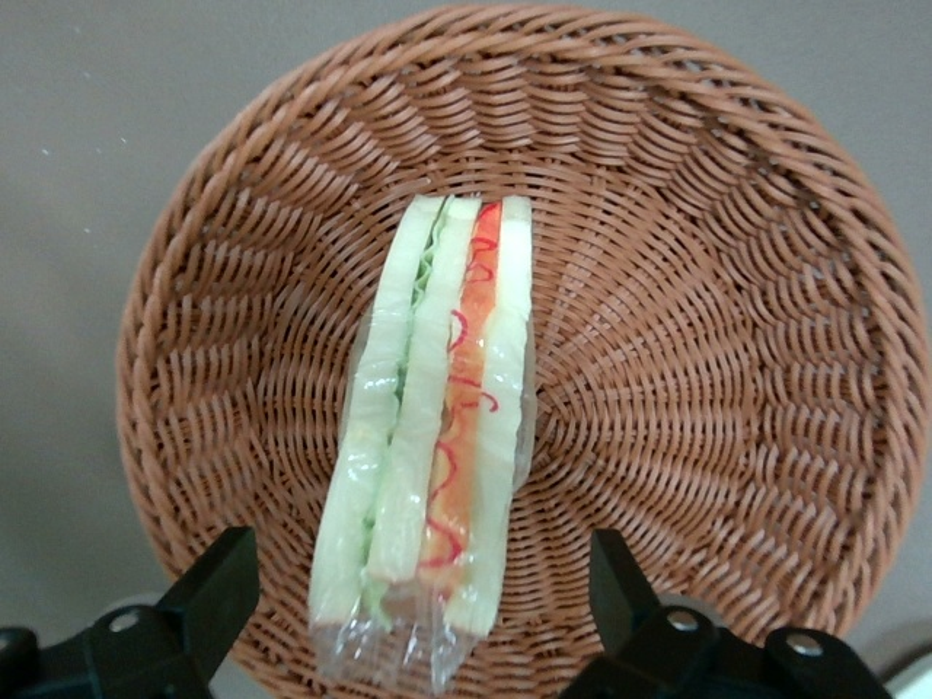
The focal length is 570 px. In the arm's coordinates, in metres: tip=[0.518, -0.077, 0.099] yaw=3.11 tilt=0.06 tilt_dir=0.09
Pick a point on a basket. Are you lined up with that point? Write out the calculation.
Basket: pixel (699, 366)
Where the gripper would land: (428, 537)
Gap right in the picture ≈ 0.104 m
Gap up in the picture ≈ 0.034 m
Picture right, in the arm's axes = (cos(yaw), sin(yaw)) = (cos(3.11), sin(3.11)) = (-1.000, 0.032)
Picture up, in the arm's axes = (-sin(yaw), cos(yaw)) = (-0.032, -1.000)
Move = gap right × picture right + gap up × picture up = 0.104 × (-1.000, 0.032) + 0.034 × (-0.032, -1.000) = (-0.105, -0.031) m
New position = tip + move = (0.518, -0.077) + (-0.105, -0.031) = (0.413, -0.108) m
Distance to move = √((-0.105)² + (-0.031)²) = 0.109 m
Lined up (within 0.02 m)? 0.109 ≥ 0.02, so no
